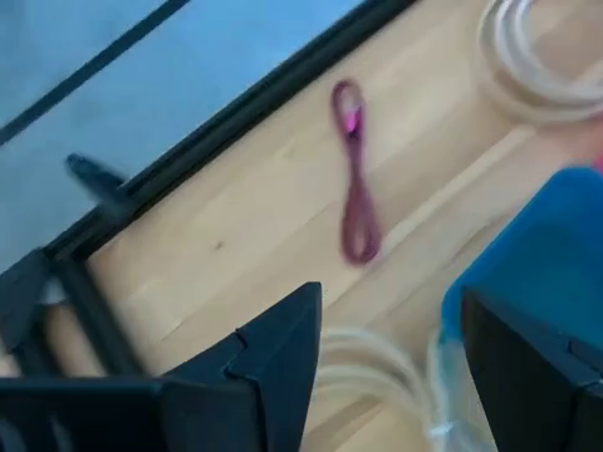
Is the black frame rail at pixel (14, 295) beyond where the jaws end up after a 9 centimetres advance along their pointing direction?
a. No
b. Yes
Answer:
b.
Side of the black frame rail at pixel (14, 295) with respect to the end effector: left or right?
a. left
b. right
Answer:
a.
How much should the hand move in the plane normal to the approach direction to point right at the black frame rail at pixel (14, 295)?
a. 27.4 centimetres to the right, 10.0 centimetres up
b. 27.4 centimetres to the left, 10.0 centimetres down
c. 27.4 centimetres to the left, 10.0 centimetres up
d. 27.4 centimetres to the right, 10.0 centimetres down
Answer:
b.
